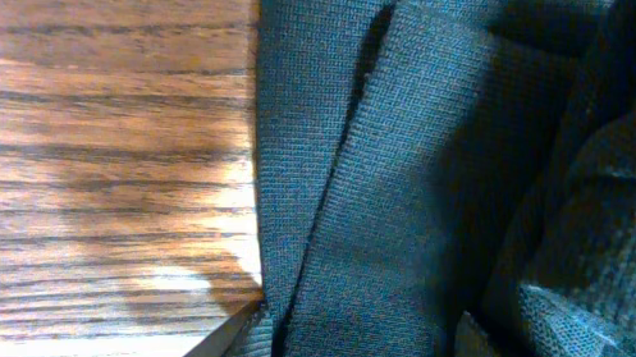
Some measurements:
Operator here: in the gripper camera, should I jog up or down to aim at the cloth at 513,142? Use a full sentence.
In the camera picture, the jaws need to travel toward the cloth at 513,142 by going up.
sideways offset the cloth at 513,142 vs gripper
Use a full sentence.
I need to move sideways to line up with the cloth at 513,142, and the move is 31 mm to the right.
What is the forward (approach-axis) distance from the jaw tips to the cloth at 513,142? Use a full sentence.
The remaining forward travel before the fingers are even with the cloth at 513,142 is 8 mm.
